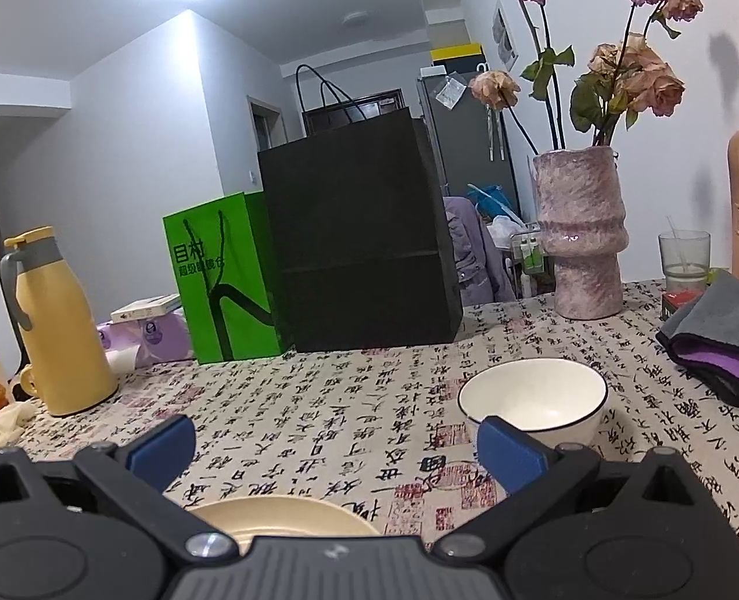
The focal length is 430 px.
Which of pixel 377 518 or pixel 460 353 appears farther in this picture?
pixel 460 353

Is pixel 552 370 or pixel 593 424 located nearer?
pixel 593 424

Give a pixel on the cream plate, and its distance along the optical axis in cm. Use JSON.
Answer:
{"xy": [277, 516], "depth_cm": 26.5}

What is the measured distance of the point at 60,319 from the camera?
585 millimetres

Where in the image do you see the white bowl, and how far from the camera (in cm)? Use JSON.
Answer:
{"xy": [533, 401], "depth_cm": 35.9}

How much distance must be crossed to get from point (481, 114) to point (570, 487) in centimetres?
336.7

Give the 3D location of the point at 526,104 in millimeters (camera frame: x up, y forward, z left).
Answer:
(1107, 2164, -901)

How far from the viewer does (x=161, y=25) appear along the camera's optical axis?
8.818ft

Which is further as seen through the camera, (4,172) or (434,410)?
(4,172)

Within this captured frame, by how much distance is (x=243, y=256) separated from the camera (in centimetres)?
69.5

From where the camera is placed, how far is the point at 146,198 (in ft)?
9.978

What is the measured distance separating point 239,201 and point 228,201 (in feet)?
0.072

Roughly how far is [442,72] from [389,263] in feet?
9.726

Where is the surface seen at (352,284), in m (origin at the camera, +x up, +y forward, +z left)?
(0.023, 0.652, 0.026)

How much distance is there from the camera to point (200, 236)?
27.59 inches

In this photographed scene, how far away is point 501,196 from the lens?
9.236ft

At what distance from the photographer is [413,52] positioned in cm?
456.6

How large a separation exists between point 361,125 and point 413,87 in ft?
15.538

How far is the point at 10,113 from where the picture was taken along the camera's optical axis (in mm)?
2436
